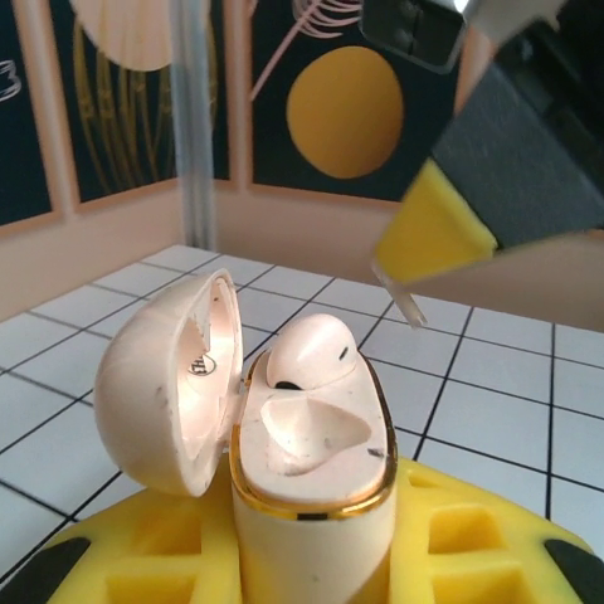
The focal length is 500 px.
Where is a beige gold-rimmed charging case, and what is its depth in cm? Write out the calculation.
Location: (308, 439)
Opposite edges: (146, 306), (386, 558)
Apparent size = sqrt((386 - 146)^2 + (558 - 306)^2) = 348 px
Actual size ≈ 4.5 cm
Distance from the camera = focal length * actual size / apparent size = 500 * 4.5 / 348 = 6.5 cm
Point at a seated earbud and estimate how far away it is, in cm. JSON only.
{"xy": [315, 351], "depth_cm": 8.0}
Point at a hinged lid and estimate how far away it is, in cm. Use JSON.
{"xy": [169, 371], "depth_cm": 5.6}
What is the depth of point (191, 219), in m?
0.87
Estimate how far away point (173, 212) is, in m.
0.84
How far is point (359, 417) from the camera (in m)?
0.07
